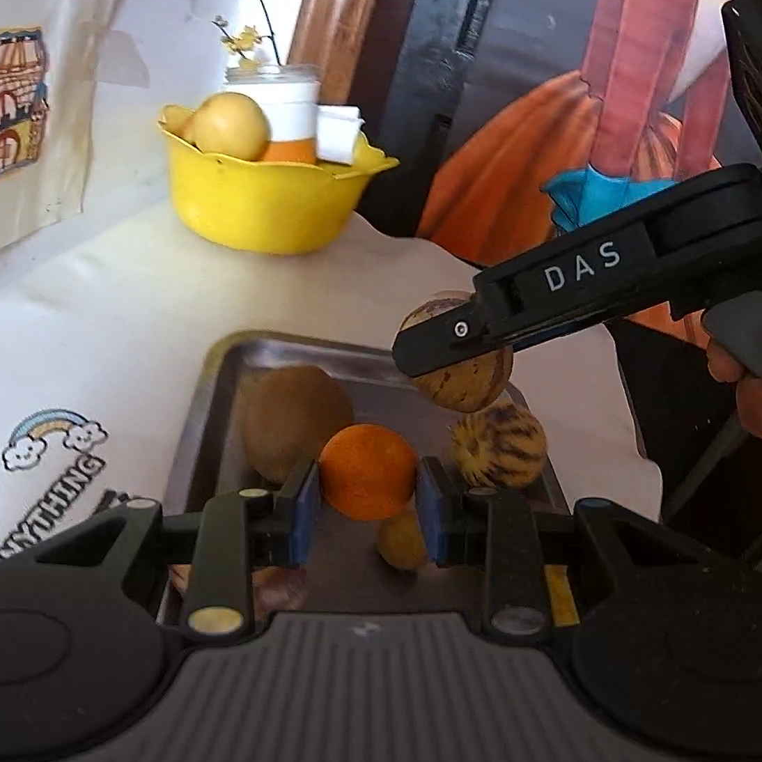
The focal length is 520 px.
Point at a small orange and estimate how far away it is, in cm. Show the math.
Position in the image: (368, 467)
Edges: (368, 425), (368, 520)
Apparent size = 520 - 425 = 95 px
True size ≈ 2.9 cm
Depth = focal length × true size / apparent size = 520 × 2.9 / 95 = 15.9 cm
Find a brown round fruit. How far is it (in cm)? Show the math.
Position in the image: (298, 408)
Edges: (246, 458), (329, 376)
Apparent size = √((329 - 246)² + (458 - 376)²) = 117 px
True size ≈ 5.8 cm
Depth = focal length × true size / apparent size = 520 × 5.8 / 117 = 25.8 cm
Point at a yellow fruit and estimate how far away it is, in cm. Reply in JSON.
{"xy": [499, 446], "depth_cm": 25.3}
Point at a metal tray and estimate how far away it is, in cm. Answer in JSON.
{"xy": [348, 574], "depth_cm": 21.8}
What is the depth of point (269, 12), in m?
0.456
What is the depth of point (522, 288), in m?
0.132
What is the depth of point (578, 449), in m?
0.335
